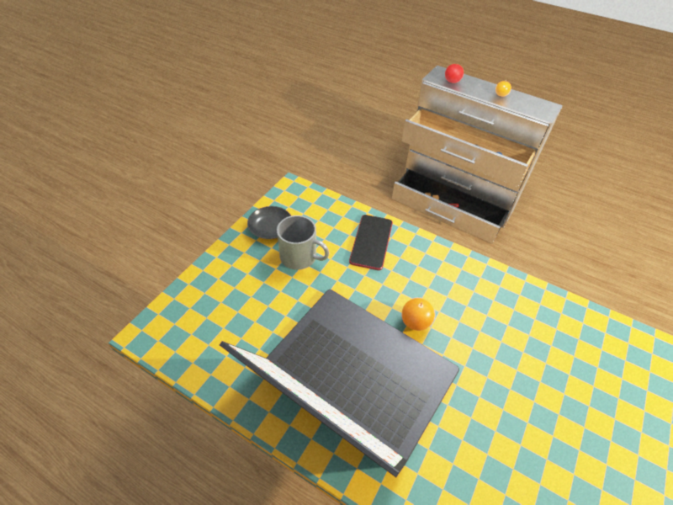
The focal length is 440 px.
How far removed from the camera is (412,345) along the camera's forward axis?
85.1cm

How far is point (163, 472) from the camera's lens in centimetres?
144.8

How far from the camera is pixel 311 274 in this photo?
96.8 cm

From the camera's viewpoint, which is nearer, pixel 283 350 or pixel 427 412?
pixel 427 412

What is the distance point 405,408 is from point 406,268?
32.5cm

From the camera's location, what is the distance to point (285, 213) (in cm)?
106.6

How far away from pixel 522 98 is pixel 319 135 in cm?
120.5

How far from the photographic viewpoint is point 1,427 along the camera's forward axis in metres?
1.524

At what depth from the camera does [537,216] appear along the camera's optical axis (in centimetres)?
227.6

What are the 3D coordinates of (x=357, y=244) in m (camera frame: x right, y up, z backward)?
(0.047, 0.018, -1.018)

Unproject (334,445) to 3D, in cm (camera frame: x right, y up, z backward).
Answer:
(-0.4, -32.3, -73.9)

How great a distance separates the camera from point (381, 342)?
853 mm

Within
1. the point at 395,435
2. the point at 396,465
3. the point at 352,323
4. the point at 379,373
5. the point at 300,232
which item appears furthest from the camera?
the point at 300,232

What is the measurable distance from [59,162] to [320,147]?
4.747ft

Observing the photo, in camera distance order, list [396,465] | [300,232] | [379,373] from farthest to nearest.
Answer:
[300,232] → [379,373] → [396,465]

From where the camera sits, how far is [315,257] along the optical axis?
0.969m

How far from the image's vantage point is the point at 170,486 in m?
1.421

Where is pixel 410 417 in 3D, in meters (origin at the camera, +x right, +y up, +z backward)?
(0.128, -0.283, -0.761)

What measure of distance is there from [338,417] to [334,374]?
14.2 centimetres

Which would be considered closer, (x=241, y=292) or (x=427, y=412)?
(x=427, y=412)

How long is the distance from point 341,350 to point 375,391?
100mm

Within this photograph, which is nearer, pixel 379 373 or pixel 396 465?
pixel 396 465

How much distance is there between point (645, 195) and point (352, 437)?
2.535 m
